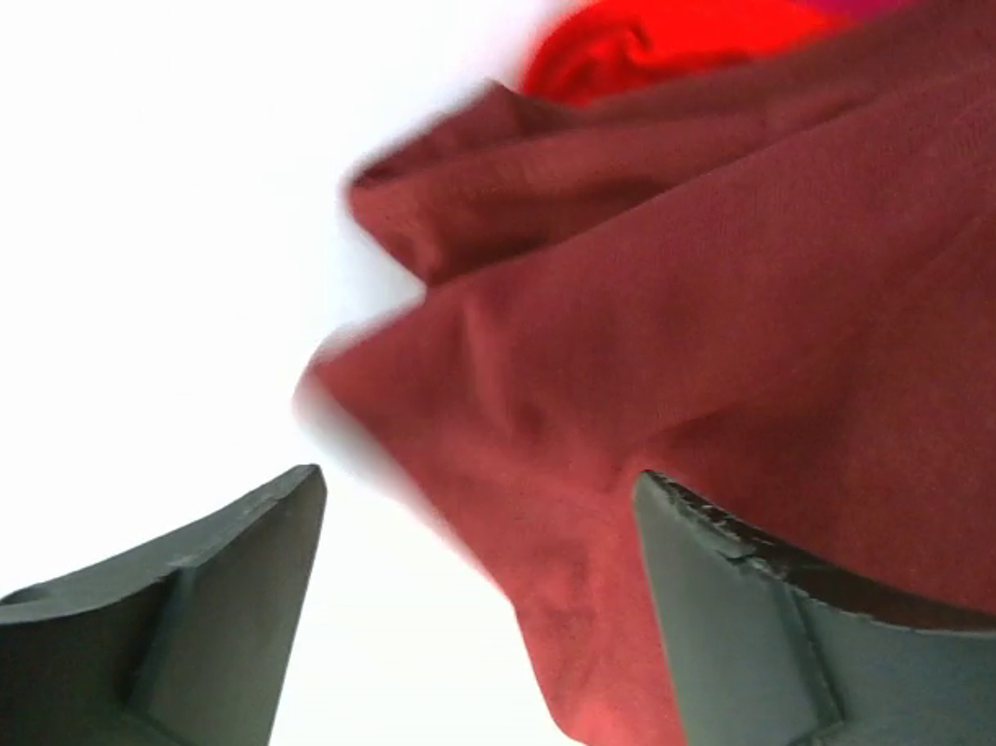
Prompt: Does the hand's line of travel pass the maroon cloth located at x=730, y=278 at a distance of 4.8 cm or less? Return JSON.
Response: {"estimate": false}

